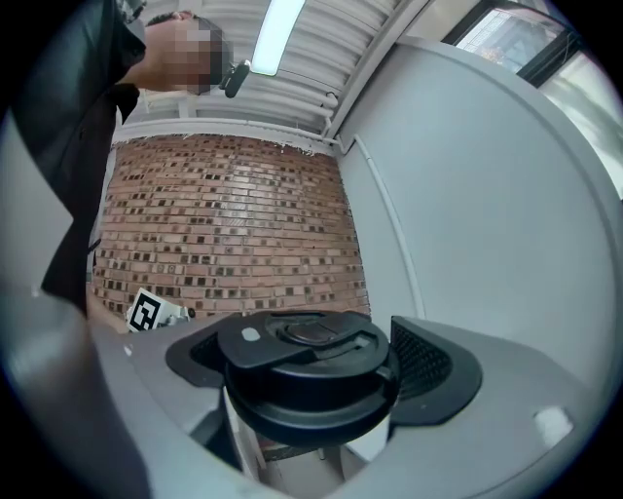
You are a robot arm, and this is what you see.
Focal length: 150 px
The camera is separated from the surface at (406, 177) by 28.9 inches.
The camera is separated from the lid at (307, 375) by 2.0 inches.
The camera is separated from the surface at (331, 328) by 3.5 inches.
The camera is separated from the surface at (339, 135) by 55.0 inches.
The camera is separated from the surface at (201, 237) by 28.3 inches.
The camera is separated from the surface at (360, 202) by 44.3 inches.
